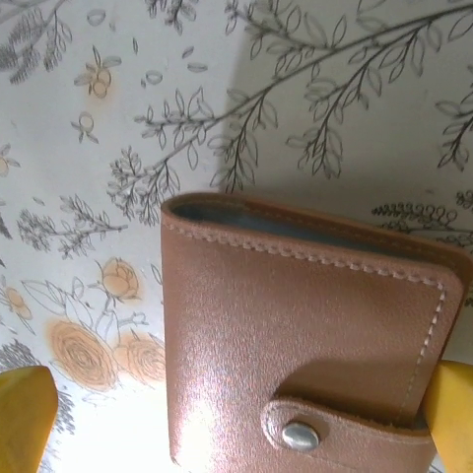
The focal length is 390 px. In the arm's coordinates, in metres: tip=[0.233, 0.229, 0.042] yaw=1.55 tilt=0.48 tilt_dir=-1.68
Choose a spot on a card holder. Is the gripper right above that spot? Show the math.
Card holder: at (308, 320)
Spot straight below the gripper: (249, 367)
Error right in the image ≈ 0.014 m
Error up in the image ≈ 0.017 m
Image right, in the arm's axes = (cos(yaw), sin(yaw)) = (cos(1.55), sin(1.55)) = (0.021, 1.000)
Image up, in the arm's axes = (-sin(yaw), cos(yaw)) = (-1.000, 0.021)
Move = error right * image right + error up * image up = 0.014 * (0.021, 1.000) + 0.017 * (-1.000, 0.021) = (-0.017, 0.014) m
Goal = tip + move = (0.233, 0.229) + (-0.017, 0.014) = (0.216, 0.243) m
Distance to move = sqrt((-0.017)^2 + 0.014^2) = 0.022 m
Lined up (within 0.02 m)? 0.022 >= 0.02, so no
